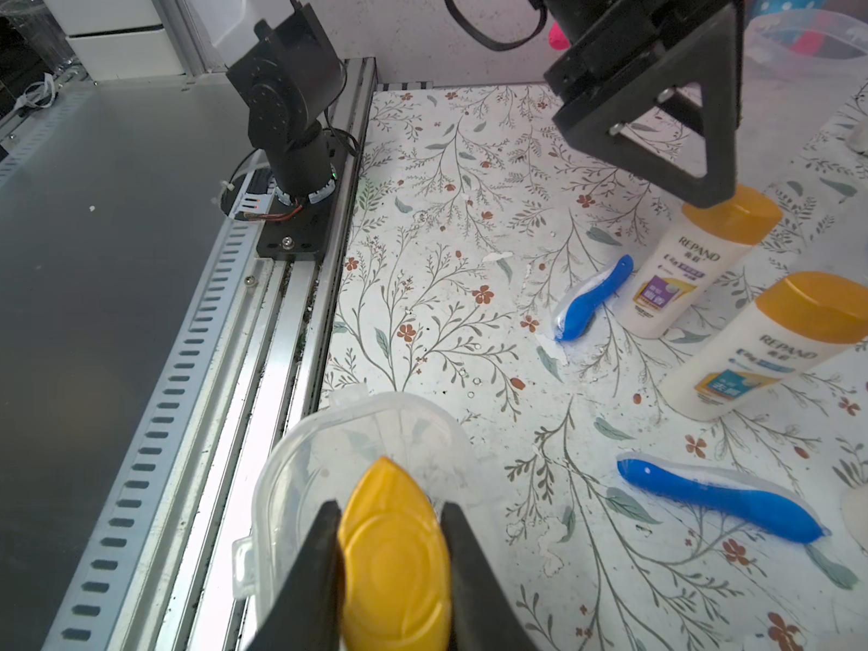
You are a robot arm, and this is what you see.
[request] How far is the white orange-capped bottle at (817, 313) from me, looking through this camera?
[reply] Close to 16.9cm.
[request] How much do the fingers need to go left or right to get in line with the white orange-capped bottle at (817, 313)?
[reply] 19.7cm right.
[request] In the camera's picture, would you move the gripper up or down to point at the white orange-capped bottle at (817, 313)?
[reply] Up, toward the white orange-capped bottle at (817, 313).
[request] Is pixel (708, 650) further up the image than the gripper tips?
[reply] No.
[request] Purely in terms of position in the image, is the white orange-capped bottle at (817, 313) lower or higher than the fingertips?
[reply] In the image, the white orange-capped bottle at (817, 313) appears higher than the fingertips.
